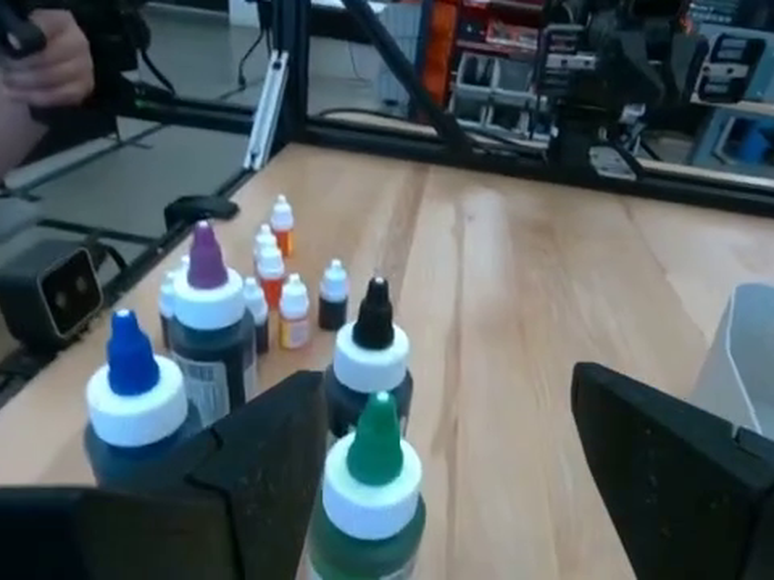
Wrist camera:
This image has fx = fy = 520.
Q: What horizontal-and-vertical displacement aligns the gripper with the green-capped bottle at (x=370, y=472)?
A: 0.02 meters left / 0.04 meters down
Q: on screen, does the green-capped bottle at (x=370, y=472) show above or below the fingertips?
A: below
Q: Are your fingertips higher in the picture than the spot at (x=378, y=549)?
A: yes
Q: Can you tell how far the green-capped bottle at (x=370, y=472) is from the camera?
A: 0.14 meters
